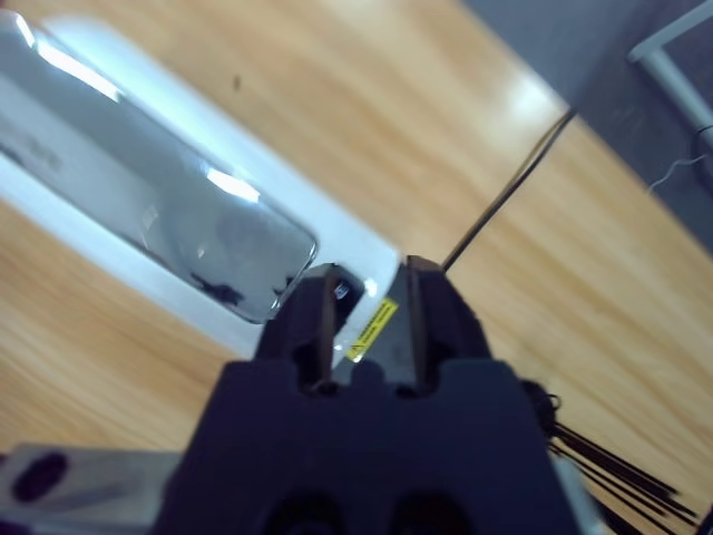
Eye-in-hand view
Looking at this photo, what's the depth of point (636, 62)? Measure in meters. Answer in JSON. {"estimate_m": 1.317}
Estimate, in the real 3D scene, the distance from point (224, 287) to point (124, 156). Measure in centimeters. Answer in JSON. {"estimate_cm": 6.8}
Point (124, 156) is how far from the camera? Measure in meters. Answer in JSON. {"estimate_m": 0.138}
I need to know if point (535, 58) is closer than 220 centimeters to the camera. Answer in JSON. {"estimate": true}
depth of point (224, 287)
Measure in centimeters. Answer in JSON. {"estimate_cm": 15.0}
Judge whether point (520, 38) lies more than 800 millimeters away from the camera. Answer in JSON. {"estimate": true}
